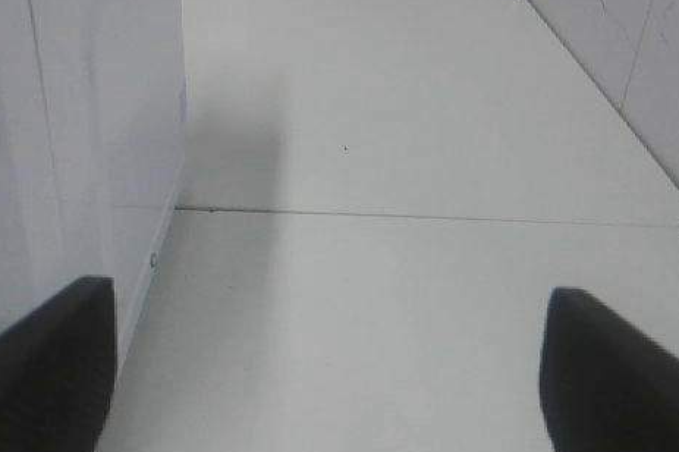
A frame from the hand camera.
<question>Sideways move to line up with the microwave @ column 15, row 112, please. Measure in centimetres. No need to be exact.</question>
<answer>10 centimetres left, more or less.</answer>
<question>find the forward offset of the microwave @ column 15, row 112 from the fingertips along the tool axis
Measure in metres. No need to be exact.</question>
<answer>About 0.12 metres along the axis.</answer>
